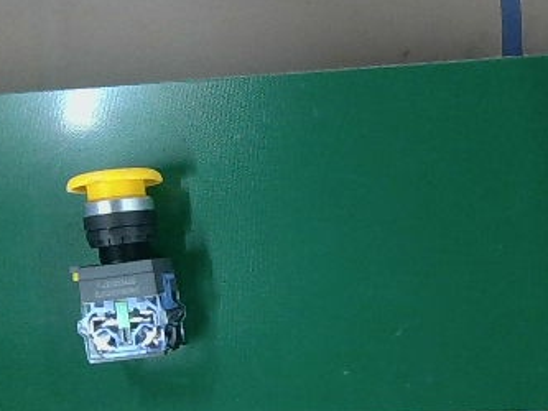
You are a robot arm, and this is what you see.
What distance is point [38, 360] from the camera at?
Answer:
Maybe 13.8 inches.
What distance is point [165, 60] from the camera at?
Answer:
Maybe 16.9 inches.
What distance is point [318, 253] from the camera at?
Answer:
Maybe 13.0 inches.
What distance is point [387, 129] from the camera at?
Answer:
Maybe 13.0 inches.
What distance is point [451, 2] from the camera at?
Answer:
Maybe 15.8 inches.
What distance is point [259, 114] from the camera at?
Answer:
Maybe 13.4 inches.
